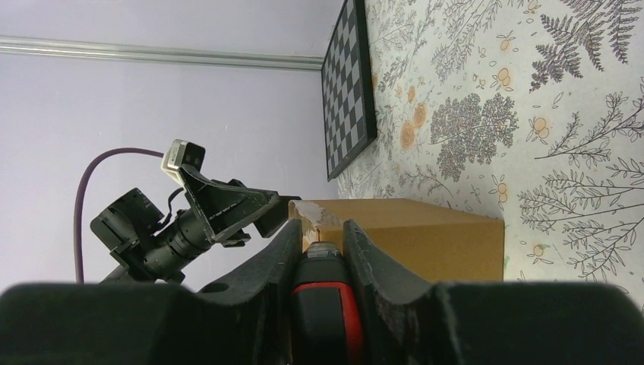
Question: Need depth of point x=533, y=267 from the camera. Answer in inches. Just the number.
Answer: 9.8

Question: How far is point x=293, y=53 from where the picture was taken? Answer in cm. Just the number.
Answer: 92.7

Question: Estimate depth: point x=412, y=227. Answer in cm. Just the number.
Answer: 25.8

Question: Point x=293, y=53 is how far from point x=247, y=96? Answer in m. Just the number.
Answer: 0.179

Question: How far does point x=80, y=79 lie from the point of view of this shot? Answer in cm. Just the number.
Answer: 83.0

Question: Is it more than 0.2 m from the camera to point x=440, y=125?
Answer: Yes.

